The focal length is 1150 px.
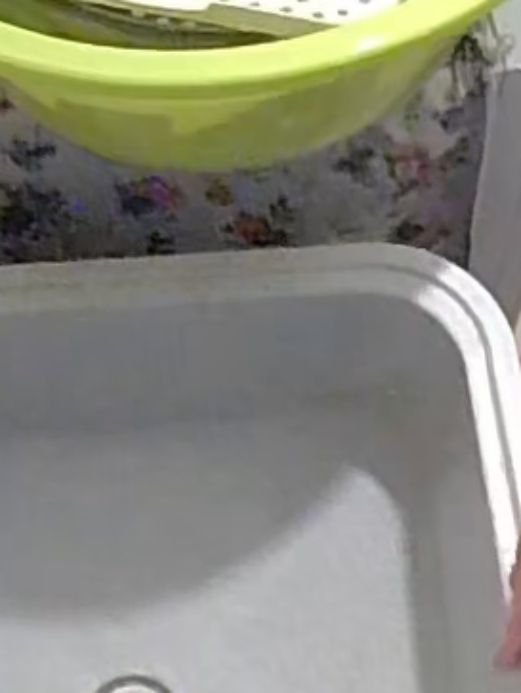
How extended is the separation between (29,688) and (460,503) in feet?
1.10

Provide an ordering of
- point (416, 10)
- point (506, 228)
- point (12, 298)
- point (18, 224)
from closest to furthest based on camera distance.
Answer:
point (416, 10) → point (12, 298) → point (18, 224) → point (506, 228)

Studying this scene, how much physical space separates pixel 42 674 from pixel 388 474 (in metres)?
0.29

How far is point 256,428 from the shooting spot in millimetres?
853

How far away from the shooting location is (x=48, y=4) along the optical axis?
603 mm

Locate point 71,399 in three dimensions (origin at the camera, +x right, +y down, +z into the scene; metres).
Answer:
(-0.133, 0.037, 0.813)

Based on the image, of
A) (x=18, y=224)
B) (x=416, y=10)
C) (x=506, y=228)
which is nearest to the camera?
(x=416, y=10)

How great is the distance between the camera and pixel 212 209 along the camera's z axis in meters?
0.83

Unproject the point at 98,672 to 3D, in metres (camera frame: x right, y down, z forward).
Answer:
(-0.116, 0.230, 0.839)

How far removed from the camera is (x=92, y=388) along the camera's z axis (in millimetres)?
806

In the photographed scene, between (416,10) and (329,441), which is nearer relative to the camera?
(416,10)

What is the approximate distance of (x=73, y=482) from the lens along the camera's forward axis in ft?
2.81

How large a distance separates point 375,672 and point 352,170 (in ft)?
1.14

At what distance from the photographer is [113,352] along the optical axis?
2.540 ft

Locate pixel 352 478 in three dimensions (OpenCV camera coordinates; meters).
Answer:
(0.068, 0.097, 0.871)

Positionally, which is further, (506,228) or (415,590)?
(506,228)

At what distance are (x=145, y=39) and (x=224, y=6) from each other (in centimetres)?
5.0

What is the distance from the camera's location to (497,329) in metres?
0.73

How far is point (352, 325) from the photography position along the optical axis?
0.76m

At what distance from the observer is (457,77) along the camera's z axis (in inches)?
29.06

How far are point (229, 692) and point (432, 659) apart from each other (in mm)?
142

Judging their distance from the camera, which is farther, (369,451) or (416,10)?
(369,451)

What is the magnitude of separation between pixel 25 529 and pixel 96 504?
0.180 ft
